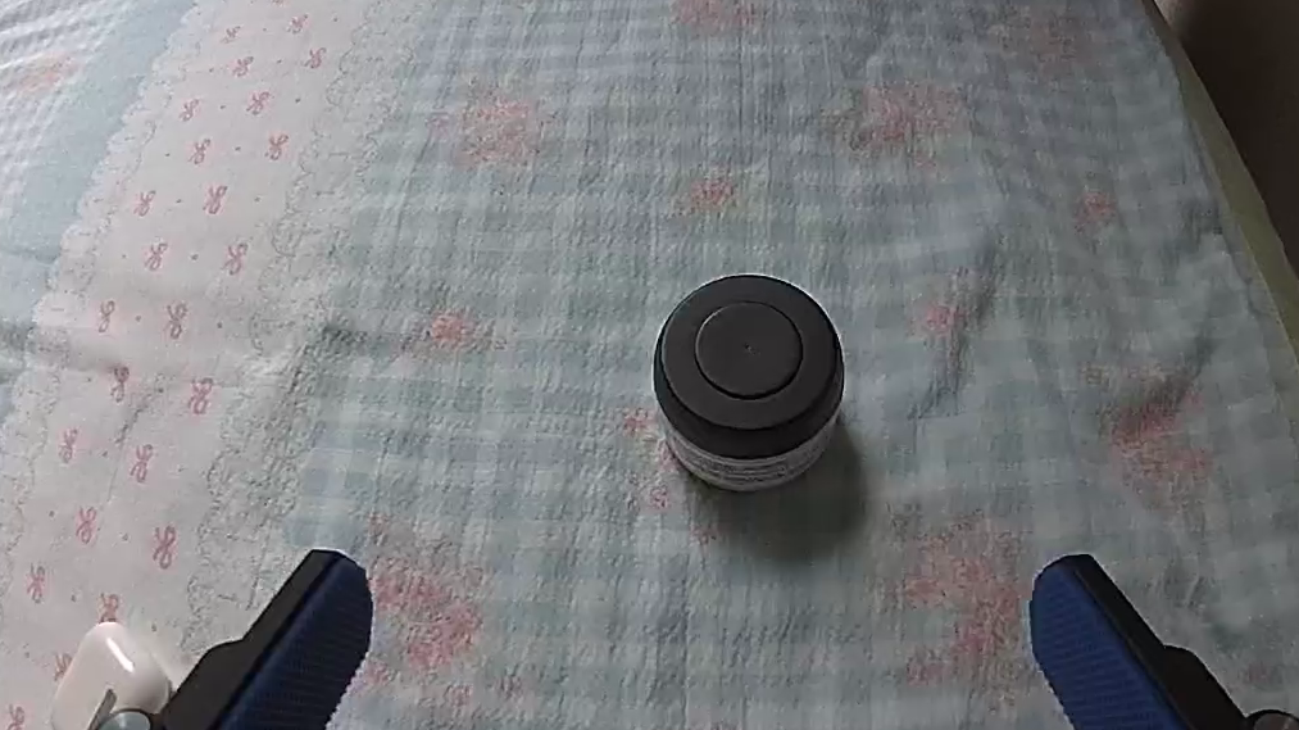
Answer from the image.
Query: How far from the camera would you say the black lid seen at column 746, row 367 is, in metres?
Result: Approx. 0.22 metres.
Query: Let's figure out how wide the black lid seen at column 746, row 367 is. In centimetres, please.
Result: Approx. 5 centimetres.
